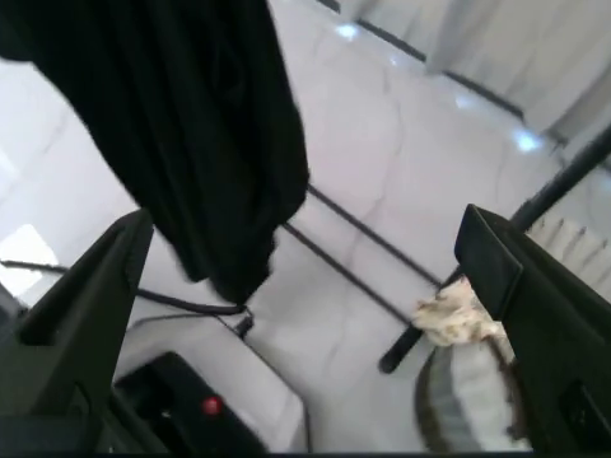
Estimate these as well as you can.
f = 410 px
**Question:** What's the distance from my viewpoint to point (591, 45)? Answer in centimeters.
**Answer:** It's about 117.7 cm away.

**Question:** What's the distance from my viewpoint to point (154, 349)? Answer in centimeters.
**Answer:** It's about 76.0 cm away.

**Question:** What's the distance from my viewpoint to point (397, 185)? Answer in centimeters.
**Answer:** It's about 128.7 cm away.

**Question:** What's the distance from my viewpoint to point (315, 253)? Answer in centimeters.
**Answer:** It's about 115.4 cm away.

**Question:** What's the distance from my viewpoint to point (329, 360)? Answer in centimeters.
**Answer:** It's about 102.2 cm away.

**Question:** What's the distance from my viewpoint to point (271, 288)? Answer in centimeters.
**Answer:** It's about 109.5 cm away.

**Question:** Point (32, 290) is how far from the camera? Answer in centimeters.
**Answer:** Estimated at 103.4 cm.

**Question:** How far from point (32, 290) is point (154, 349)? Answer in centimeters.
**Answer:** That's roughly 52.0 cm.

